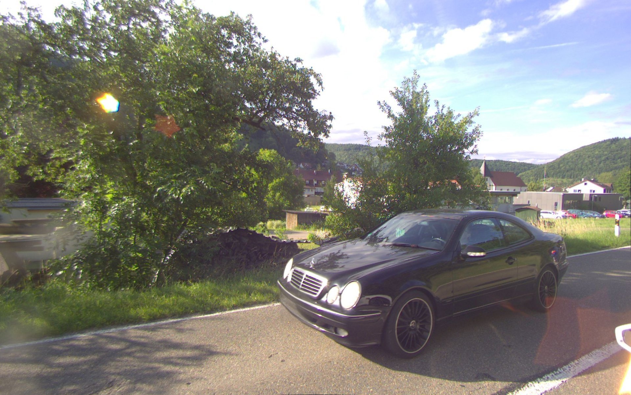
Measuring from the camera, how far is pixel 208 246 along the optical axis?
24.4ft

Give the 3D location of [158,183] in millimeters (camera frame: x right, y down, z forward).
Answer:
(-2944, -284, 5966)

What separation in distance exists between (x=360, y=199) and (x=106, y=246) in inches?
235

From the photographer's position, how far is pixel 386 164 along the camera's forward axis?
9.33 m

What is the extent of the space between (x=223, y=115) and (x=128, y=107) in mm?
2135

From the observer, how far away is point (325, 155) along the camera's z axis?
10775 millimetres

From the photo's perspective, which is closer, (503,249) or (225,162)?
(503,249)

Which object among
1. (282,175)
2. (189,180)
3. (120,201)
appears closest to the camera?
(189,180)

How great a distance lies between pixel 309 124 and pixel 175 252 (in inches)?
195

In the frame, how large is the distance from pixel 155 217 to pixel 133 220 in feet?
2.55

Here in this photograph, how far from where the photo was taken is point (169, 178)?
18.5ft

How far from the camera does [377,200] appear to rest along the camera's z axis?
979 cm

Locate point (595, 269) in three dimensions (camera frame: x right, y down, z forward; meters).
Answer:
(6.26, 1.50, 7.31)

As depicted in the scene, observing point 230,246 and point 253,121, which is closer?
point 230,246

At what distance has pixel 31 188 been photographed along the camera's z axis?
82.8 ft

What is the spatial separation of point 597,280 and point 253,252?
23.8ft

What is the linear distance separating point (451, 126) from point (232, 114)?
5797 mm

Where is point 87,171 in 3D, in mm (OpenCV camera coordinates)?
(-4303, -507, 6043)

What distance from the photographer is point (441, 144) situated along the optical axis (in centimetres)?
924

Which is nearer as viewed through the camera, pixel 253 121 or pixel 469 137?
pixel 469 137

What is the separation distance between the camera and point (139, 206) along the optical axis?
5.84m

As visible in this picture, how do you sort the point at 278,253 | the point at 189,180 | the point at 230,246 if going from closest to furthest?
the point at 189,180 < the point at 230,246 < the point at 278,253

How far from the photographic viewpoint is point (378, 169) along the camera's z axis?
9.26 metres
